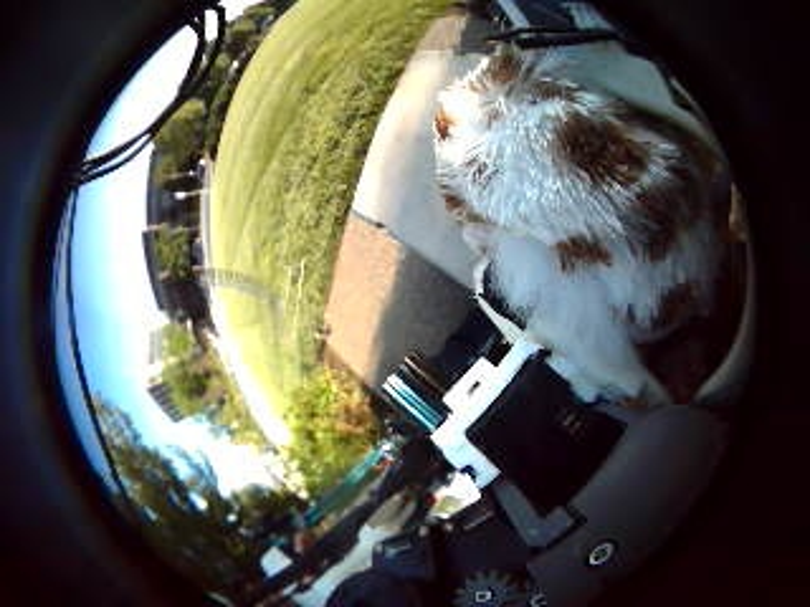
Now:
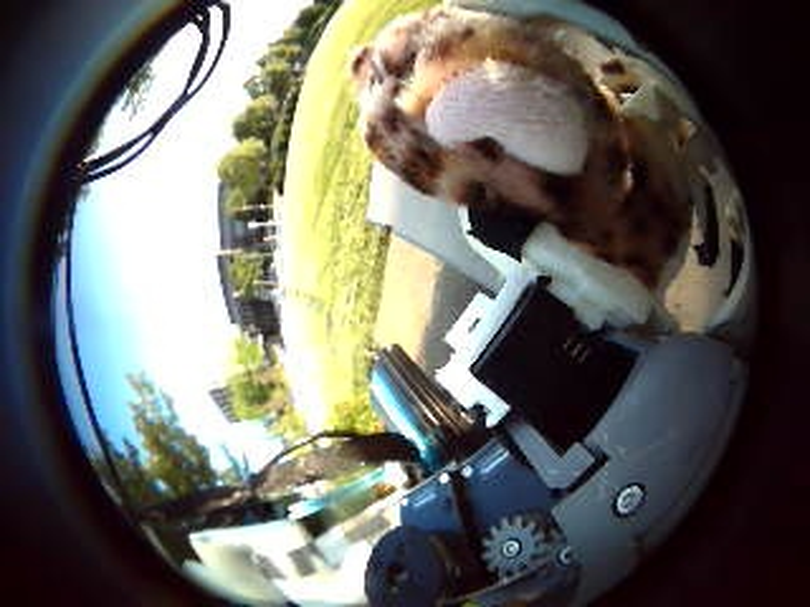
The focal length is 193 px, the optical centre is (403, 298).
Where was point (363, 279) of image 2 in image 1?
[312, 260]
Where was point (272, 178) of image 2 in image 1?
[205, 141]
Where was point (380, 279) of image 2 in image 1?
[334, 261]
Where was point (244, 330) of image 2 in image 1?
[172, 315]
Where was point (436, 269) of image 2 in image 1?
[399, 255]
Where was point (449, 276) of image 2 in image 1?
[413, 263]
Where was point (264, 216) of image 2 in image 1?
[193, 184]
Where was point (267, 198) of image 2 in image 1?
[196, 163]
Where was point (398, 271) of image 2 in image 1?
[355, 254]
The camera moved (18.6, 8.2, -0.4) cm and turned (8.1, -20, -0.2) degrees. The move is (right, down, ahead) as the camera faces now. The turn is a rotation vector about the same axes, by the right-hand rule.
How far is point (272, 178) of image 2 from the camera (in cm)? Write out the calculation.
In image 1: (205, 141)
Lens distortion: too large to triangulate
Estimated depth ≈ 487.8 cm
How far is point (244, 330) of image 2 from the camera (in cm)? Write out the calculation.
In image 1: (172, 315)
Lens distortion: too large to triangulate
Estimated depth ≈ 552.6 cm
